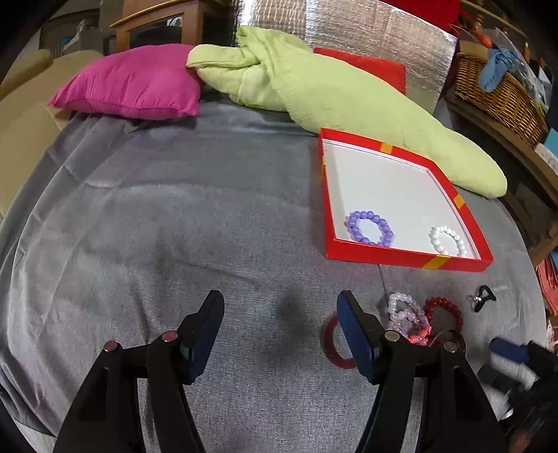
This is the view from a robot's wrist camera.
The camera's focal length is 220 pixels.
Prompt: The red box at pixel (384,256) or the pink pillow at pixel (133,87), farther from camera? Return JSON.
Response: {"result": "pink pillow"}

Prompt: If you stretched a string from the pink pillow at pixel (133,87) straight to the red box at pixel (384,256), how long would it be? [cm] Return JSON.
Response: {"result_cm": 53.2}

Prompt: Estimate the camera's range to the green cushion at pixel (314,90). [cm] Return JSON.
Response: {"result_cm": 31.2}

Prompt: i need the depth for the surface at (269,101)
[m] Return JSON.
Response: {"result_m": 0.352}

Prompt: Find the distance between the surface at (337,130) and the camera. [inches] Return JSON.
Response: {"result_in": 13.8}

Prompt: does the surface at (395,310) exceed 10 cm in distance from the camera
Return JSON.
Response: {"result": true}

